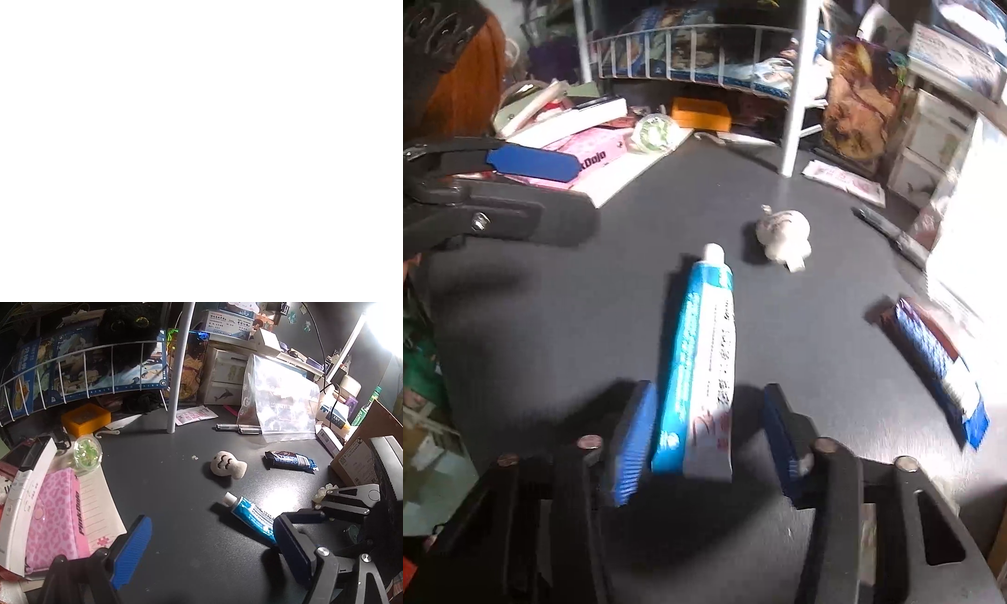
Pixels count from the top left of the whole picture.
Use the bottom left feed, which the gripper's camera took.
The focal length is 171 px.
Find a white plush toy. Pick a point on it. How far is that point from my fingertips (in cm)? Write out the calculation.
Where the fingertips would meet: at (212, 513), depth ≈ 13.1 cm
White plush toy: at (227, 467), depth ≈ 21.7 cm
Ahead = object depth − fingertip depth = 21.7 − 13.1 = 8.6 cm
Right of the fingertips ≈ 1.9 cm
Down from the fingertips ≈ -3.8 cm
Straight-line distance = √(ahead² + right² + down²) = √(8.6² + 1.9² + (-3.8)²) = 9.6 cm
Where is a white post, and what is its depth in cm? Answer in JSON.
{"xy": [180, 360], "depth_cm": 18.0}
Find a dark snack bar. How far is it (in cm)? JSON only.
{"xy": [290, 461], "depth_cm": 26.5}
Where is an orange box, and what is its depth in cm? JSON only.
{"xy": [85, 419], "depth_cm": 20.5}
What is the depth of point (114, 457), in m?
0.21
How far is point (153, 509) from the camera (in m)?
0.18
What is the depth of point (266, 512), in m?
0.21
